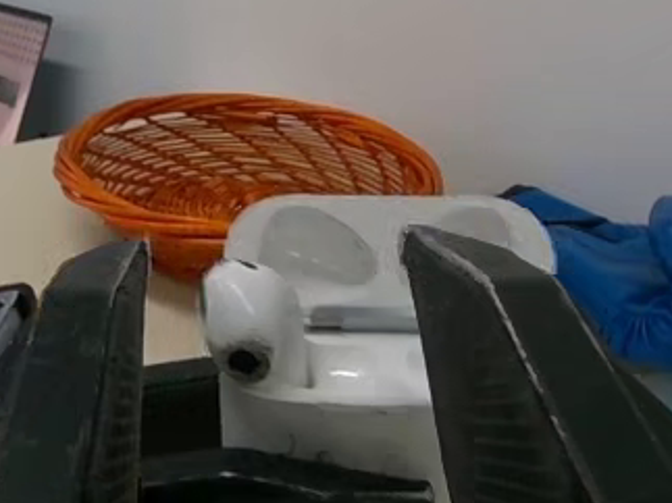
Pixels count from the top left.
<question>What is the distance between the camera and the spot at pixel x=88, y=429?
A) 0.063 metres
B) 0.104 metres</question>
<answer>A</answer>
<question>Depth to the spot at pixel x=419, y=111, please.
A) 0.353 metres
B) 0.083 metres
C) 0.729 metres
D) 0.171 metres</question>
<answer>C</answer>
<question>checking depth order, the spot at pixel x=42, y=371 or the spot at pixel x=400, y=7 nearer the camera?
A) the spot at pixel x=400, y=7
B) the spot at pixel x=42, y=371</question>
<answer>B</answer>
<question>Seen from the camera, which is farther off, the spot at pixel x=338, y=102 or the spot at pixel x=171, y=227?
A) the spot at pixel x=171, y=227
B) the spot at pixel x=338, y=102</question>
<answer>B</answer>
